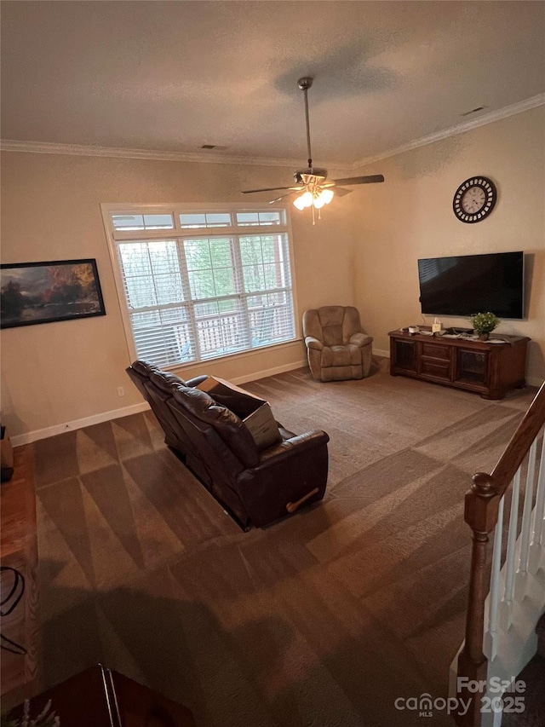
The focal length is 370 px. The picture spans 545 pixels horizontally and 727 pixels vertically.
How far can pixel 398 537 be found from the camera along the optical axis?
232 centimetres

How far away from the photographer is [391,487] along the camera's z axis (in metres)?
2.81

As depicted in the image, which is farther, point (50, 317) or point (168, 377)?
point (50, 317)

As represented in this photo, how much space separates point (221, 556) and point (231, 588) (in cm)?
26

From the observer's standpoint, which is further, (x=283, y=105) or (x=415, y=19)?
(x=283, y=105)

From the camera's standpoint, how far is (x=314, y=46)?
2430 mm

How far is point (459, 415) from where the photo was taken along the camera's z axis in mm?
3865

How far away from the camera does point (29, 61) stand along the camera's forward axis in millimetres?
2299

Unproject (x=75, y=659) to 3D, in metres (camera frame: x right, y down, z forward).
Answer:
(-0.94, 1.40, 1.75)

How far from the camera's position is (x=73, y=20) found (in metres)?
1.97

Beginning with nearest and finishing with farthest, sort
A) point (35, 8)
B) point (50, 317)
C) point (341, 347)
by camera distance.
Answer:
point (35, 8) < point (50, 317) < point (341, 347)

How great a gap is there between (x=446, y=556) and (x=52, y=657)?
2.12 metres

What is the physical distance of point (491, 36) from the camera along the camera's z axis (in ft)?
8.20

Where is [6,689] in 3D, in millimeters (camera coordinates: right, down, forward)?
(-1204, 1475, 1671)

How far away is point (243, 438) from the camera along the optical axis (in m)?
2.15

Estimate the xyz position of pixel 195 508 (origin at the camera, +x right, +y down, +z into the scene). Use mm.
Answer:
(-579, 1087, 2773)

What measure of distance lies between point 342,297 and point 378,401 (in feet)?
8.06

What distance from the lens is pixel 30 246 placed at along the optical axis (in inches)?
151

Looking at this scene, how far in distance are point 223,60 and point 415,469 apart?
330 centimetres

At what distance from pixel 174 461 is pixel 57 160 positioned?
131 inches

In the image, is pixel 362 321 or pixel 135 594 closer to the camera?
pixel 135 594

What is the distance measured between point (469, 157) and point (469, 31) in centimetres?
229

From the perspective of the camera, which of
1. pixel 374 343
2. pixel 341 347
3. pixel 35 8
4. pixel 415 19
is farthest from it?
pixel 374 343
